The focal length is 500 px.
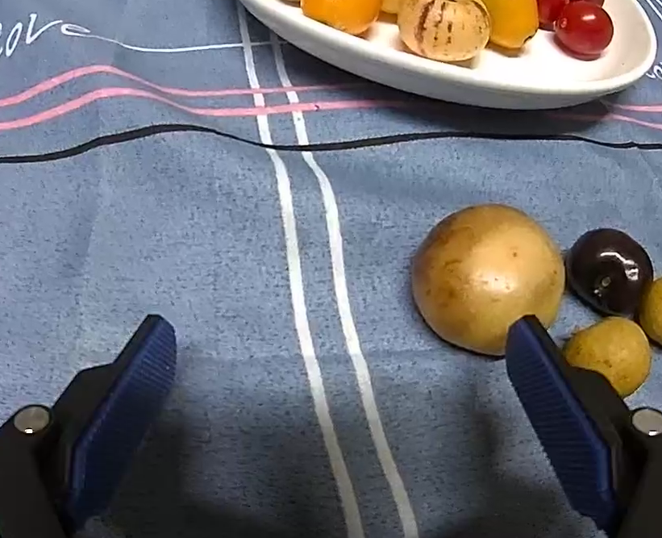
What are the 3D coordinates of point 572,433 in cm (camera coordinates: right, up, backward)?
(4.4, -3.2, -8.1)

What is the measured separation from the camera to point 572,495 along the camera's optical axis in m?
0.077

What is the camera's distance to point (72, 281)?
0.138m

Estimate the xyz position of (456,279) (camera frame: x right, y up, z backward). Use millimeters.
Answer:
(33, -3, -129)

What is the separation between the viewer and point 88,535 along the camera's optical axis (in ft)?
0.338

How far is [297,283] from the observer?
0.492 feet

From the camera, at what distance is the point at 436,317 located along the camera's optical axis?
0.135 m

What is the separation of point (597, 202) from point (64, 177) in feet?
0.675

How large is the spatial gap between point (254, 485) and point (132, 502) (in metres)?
0.032

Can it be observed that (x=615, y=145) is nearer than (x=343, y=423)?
No

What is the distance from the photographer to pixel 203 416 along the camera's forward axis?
0.125 metres

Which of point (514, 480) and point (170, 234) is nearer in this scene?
point (514, 480)

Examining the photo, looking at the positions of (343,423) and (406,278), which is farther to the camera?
(406,278)

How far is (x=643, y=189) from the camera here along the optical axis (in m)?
0.187

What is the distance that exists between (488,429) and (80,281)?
12.8 cm

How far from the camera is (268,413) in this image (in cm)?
12.9

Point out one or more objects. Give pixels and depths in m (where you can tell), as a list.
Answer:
- big tan fruit [489,277]: 0.127 m
- white plate [500,77]

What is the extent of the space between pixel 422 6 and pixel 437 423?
0.157 metres
